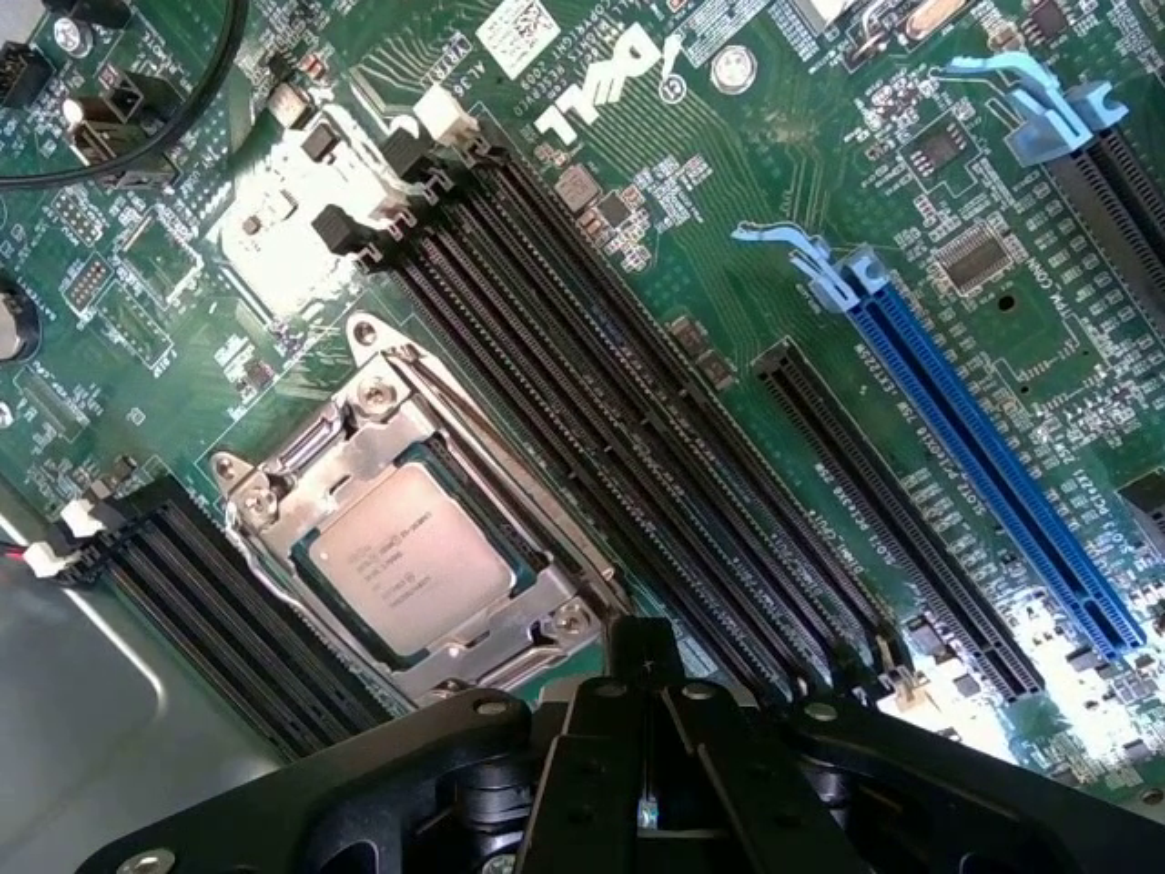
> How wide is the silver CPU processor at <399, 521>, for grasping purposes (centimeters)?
8.4cm
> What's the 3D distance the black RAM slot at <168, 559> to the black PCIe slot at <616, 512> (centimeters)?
12.6cm
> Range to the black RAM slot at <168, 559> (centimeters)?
19.4cm
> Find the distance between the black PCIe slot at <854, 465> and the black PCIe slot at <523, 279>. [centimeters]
7.7cm
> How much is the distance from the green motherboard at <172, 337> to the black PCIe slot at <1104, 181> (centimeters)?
19.7cm
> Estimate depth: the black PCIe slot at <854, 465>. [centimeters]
14.2cm
